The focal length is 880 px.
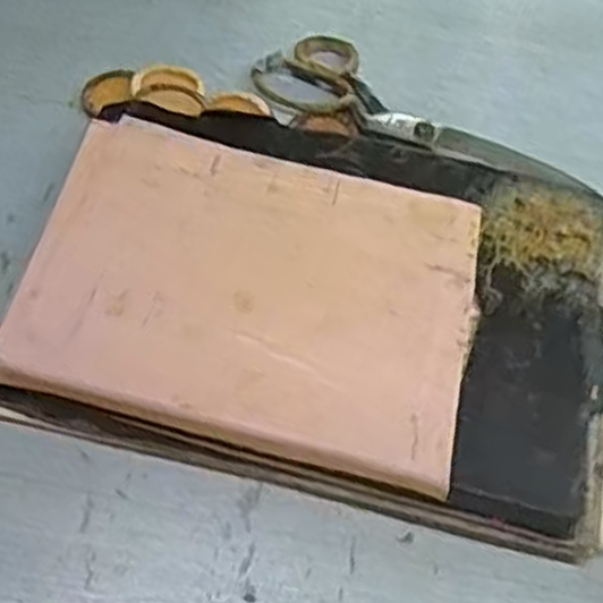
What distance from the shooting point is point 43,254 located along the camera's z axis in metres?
0.444

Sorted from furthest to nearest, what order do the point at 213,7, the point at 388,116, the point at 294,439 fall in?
1. the point at 213,7
2. the point at 388,116
3. the point at 294,439

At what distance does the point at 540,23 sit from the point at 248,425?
16.44 inches

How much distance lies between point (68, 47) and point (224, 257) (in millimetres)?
233

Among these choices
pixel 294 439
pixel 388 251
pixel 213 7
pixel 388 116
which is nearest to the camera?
pixel 294 439

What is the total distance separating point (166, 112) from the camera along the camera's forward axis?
51.7 centimetres

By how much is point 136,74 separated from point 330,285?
0.703ft

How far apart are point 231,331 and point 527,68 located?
0.325 metres

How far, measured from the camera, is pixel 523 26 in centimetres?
65.5

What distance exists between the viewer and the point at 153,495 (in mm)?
422

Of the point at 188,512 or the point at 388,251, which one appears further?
the point at 388,251

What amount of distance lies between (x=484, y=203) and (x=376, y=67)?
0.541ft

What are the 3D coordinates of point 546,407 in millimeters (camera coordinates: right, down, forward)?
(116, 50, 423)

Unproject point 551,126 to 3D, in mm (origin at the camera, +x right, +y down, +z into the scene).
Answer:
(164, -115, 590)

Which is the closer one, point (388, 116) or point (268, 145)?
point (268, 145)

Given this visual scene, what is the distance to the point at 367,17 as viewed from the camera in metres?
0.643

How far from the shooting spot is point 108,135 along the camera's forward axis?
1.617ft

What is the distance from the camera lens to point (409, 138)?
0.556 meters

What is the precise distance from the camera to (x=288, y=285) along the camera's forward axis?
1.472 ft

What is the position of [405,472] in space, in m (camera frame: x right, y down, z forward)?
(0.046, 0.076, 0.396)

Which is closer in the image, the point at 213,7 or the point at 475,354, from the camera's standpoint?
the point at 475,354

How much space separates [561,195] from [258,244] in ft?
0.574

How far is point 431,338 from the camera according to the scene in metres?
0.437
